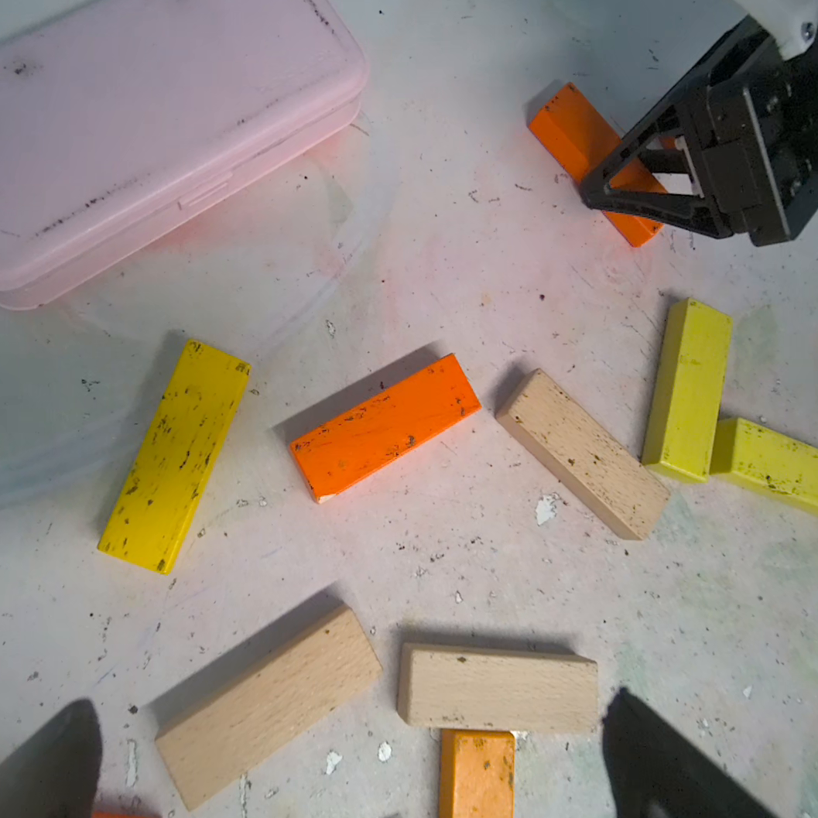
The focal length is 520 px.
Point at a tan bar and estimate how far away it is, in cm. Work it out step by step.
Pixel: (268, 705)
Edges: (245, 673), (290, 740)
Apparent size = sqrt((290 - 245)**2 + (740 - 673)**2) = 81 px
Actual size ~ 3.1 cm
Distance = focal length * actual size / apparent size = 520 * 3.1 / 81 = 19.9 cm
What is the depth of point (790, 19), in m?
0.175
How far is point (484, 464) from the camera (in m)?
0.256
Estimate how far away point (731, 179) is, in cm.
20.1
